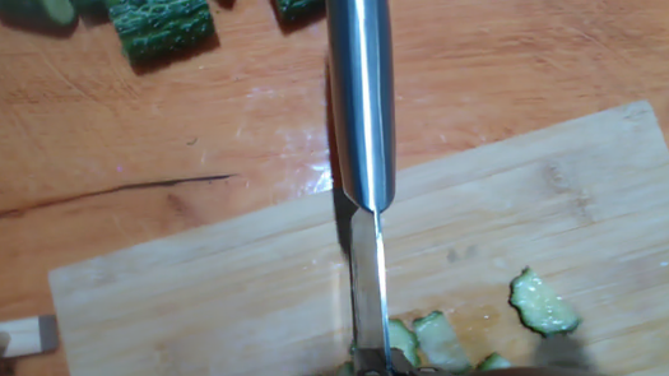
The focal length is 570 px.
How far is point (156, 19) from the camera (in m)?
0.306
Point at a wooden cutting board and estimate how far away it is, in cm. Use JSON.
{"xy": [203, 315], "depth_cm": 30.6}
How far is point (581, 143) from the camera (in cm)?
29.8
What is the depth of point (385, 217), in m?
0.303
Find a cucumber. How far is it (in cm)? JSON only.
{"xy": [548, 316], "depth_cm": 28.7}
